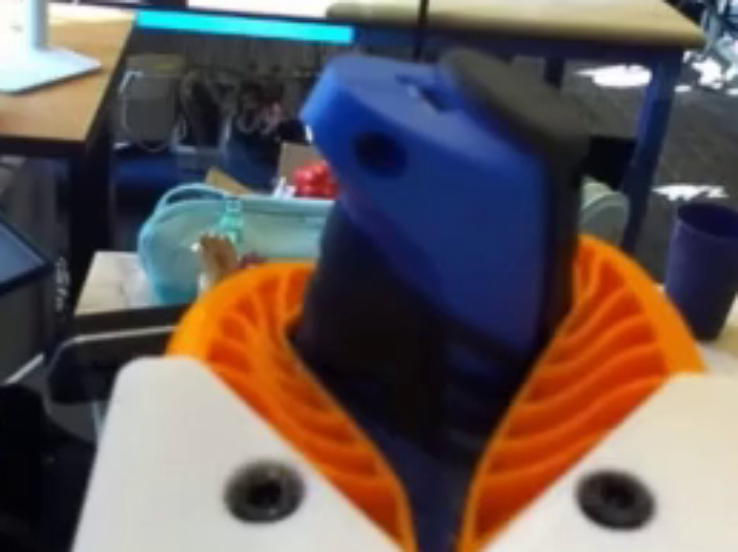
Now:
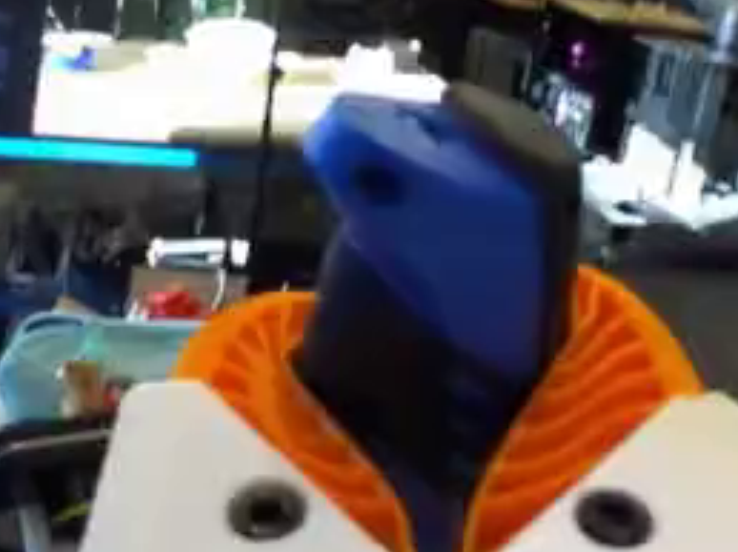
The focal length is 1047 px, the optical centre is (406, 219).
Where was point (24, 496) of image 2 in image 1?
[95, 389]
